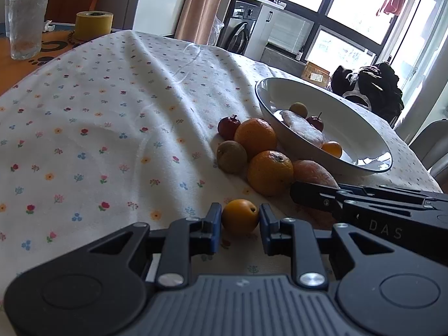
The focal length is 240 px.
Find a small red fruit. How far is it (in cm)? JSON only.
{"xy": [228, 126], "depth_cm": 24.2}
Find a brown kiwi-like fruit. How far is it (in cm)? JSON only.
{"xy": [231, 156], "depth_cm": 20.0}
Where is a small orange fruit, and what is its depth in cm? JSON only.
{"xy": [241, 211], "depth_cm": 14.5}
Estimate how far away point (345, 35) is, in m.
2.333
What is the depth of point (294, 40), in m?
2.629
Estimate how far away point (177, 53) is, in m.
0.412
